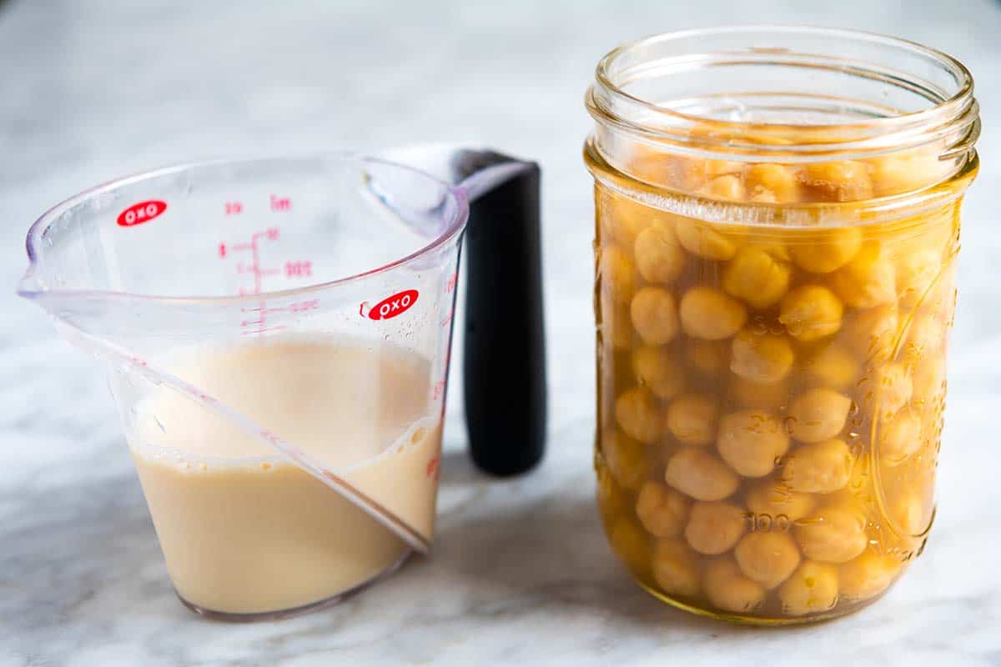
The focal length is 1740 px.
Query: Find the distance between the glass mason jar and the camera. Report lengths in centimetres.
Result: approx. 36.4 cm
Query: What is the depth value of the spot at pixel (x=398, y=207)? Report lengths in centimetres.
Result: approx. 44.0 cm
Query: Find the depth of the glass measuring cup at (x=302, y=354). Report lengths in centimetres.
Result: approx. 40.1 cm
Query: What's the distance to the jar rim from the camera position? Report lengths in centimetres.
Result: approx. 35.2 cm
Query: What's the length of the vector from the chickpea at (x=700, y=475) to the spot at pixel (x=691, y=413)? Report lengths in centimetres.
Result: approx. 1.4 cm
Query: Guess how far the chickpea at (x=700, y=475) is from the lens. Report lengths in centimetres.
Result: approx. 38.3 cm
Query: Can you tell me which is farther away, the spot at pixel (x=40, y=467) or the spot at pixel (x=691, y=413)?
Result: the spot at pixel (x=40, y=467)
